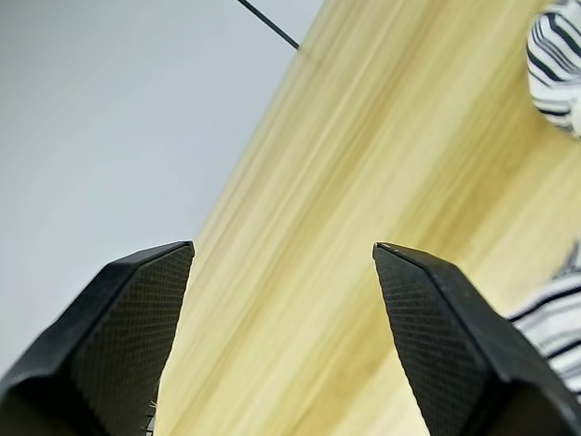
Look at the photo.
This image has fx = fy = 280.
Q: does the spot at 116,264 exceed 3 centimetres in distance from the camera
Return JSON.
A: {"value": true}
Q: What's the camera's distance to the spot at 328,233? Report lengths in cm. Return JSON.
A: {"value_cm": 32.6}
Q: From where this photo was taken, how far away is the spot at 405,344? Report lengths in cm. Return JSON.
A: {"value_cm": 7.7}
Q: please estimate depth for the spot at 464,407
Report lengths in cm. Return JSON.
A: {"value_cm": 5.1}
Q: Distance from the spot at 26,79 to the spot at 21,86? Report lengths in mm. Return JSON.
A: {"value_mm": 27}
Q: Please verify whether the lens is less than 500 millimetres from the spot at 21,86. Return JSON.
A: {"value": false}
